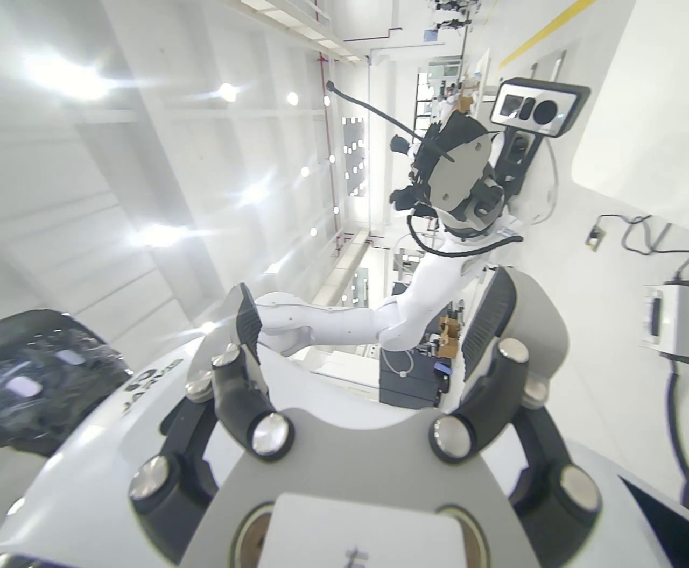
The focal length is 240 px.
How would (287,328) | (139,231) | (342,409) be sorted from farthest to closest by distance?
(139,231)
(287,328)
(342,409)

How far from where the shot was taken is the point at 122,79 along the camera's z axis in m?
3.581

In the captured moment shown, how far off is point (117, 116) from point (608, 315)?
20.013ft

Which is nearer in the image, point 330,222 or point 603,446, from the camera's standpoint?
point 603,446

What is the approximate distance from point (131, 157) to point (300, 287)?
4.483 m

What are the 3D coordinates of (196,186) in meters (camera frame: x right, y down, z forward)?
(-3.173, -1.497, 4.509)

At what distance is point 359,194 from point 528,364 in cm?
857.2

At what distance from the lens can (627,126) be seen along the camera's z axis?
14.26 inches

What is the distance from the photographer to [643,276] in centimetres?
105.3

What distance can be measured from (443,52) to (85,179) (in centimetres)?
783.8

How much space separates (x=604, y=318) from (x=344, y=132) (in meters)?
8.220

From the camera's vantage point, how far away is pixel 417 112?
675.4 cm

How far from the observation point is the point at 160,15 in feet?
12.115

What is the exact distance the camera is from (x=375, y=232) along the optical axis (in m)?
8.417

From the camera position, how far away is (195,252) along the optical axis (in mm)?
4816

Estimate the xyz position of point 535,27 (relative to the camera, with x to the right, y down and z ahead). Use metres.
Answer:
(1.779, -2.489, 2.494)

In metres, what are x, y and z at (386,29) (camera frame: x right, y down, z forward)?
(0.555, -6.212, 6.314)

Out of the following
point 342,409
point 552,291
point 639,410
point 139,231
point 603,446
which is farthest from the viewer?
point 139,231

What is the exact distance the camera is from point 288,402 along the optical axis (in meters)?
0.299

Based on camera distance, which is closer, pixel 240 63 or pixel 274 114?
pixel 240 63

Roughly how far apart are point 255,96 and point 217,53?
2.865ft

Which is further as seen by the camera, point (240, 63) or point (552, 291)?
point (240, 63)

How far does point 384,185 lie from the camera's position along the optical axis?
25.668 feet
